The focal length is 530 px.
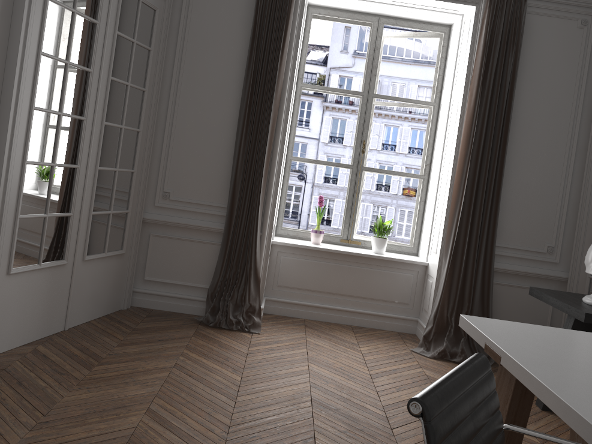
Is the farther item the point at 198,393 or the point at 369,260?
the point at 369,260

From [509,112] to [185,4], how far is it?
2933 millimetres

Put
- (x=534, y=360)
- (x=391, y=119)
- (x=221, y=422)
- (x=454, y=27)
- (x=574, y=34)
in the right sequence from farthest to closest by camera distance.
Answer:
(x=391, y=119)
(x=454, y=27)
(x=574, y=34)
(x=221, y=422)
(x=534, y=360)

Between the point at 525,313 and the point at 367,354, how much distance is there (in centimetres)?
152

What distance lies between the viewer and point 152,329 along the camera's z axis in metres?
4.13

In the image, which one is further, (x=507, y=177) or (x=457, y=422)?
(x=507, y=177)

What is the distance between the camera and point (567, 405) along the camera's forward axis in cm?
168

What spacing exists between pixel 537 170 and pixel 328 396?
9.02 feet

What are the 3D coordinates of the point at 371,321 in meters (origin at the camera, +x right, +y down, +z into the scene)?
(0.71, 0.93, 5.07)

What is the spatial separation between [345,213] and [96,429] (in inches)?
128

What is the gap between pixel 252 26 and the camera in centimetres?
443

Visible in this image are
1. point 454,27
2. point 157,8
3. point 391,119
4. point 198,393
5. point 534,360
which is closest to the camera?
point 534,360

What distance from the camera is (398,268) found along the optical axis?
5046mm

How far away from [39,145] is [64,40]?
69 centimetres

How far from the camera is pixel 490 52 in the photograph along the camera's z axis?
14.5 feet

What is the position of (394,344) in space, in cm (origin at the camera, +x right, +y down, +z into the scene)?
(85, 105, 466)

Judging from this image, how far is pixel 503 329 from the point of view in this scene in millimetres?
2523

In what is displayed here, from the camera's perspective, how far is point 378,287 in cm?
506

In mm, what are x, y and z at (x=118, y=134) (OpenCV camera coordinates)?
(-1362, -669, 4033)

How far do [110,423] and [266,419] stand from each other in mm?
803

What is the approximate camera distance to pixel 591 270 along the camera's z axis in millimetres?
3561

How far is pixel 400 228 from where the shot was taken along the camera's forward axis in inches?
321

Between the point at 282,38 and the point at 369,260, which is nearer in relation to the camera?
the point at 282,38
